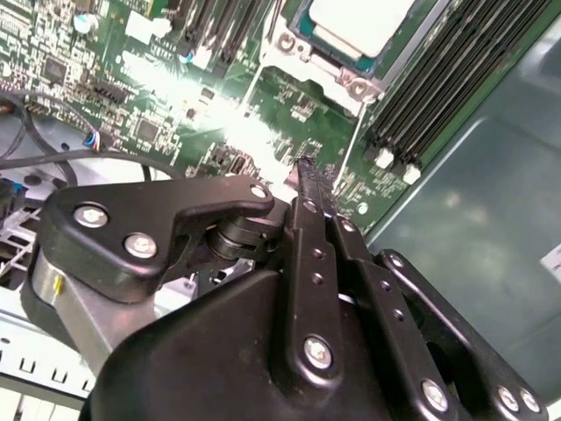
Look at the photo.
1. Estimate depth: the cpu cover at (302, 48).
I'd estimate 18 cm.
2. How far from the camera would you say pixel (536, 161) is?
15 cm or so.
3. What depth does the camera see pixel (380, 176) at?
Estimated at 23 cm.
4. ok so pixel (478, 154) and pixel (508, 280), which one is further away from the camera in this shot
The farther one is pixel (478, 154).
